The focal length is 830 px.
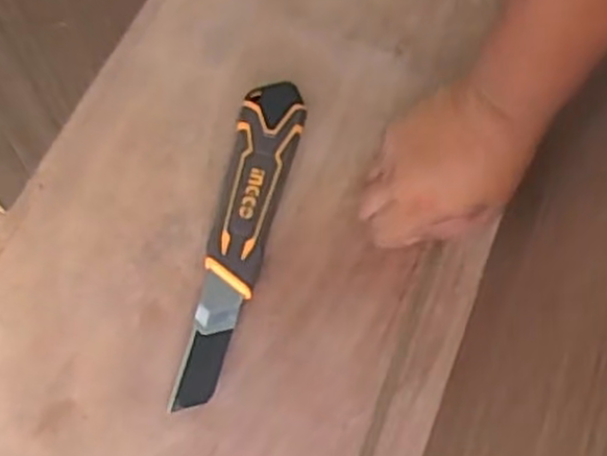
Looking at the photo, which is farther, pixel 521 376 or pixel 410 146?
pixel 410 146

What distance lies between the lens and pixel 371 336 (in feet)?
1.80

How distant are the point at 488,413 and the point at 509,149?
0.15m

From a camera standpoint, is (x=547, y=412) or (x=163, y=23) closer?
(x=547, y=412)

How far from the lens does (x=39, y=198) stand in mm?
564

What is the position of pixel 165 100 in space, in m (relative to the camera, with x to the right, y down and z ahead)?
(-0.101, -0.093, 0.603)

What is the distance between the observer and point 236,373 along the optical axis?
52.7 cm

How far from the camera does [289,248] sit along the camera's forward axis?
1.847 feet

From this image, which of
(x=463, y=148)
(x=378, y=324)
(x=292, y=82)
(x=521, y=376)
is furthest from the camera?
(x=292, y=82)

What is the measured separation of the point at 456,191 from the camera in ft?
1.65

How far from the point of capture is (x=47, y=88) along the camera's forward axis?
22.01 inches

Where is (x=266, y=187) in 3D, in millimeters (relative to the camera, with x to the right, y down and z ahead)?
(-25, -27, 564)

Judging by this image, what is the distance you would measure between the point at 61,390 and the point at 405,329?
0.741 feet

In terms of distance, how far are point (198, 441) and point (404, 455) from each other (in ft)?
0.42

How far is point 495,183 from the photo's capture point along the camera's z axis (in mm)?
507

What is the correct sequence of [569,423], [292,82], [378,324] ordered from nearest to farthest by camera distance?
[569,423] → [378,324] → [292,82]

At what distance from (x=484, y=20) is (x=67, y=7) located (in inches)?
12.50

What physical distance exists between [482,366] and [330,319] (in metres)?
0.10

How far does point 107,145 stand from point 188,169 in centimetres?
6.0

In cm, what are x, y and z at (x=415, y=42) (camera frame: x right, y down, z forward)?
(8.5, -14.1, 64.7)

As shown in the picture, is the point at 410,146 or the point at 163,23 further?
the point at 163,23

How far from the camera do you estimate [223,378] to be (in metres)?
0.53

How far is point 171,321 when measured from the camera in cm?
54.0
